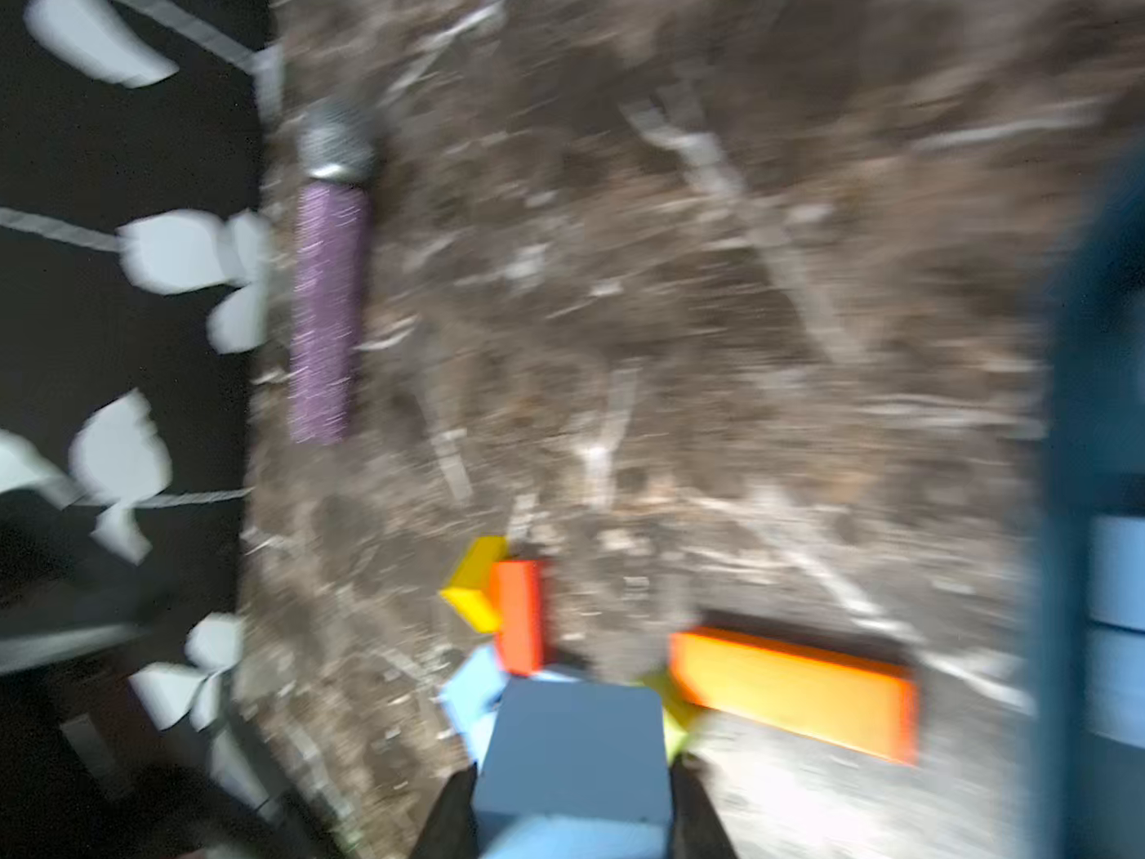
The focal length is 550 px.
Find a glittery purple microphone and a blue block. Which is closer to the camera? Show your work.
Glittery purple microphone: pixel (339, 161), depth ≈ 39.9 cm
Blue block: pixel (573, 808), depth ≈ 8.2 cm
Compare the depths: 8.2 < 39.9
Closer to the camera: blue block
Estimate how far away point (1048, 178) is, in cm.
17.4
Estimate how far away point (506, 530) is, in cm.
34.0
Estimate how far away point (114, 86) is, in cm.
50.2
